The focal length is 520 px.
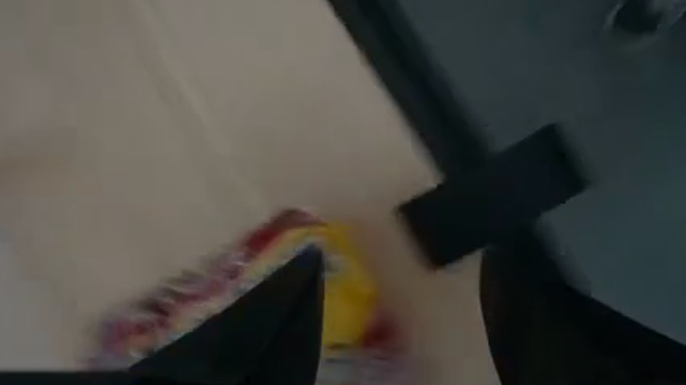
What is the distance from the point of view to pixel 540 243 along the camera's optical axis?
0.594ft

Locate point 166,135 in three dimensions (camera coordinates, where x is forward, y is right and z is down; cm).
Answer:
(19.6, -6.6, -2.1)

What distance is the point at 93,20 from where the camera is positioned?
0.658ft

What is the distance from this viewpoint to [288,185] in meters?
0.192

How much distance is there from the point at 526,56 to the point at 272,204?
0.353ft

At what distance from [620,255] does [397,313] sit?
0.082 meters

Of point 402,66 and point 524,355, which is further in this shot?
point 402,66

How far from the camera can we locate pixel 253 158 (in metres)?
0.193

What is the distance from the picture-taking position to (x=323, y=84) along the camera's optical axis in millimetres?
192

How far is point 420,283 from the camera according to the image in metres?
0.186

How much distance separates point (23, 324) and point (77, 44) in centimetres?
10.7

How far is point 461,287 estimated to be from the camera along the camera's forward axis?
0.185 m

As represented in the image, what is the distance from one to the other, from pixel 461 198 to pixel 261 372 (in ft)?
0.421

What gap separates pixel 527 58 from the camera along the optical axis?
7.39 inches

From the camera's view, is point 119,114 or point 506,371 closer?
point 506,371

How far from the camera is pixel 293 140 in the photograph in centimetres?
19.2

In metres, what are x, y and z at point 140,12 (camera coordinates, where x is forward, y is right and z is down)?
(0.199, -0.077, -0.069)

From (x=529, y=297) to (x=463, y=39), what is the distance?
13.1 cm

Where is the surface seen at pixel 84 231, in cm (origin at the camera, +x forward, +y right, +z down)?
(19.7, -9.6, 1.5)

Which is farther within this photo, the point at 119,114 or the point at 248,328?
the point at 119,114

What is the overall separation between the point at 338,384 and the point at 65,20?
0.171 metres
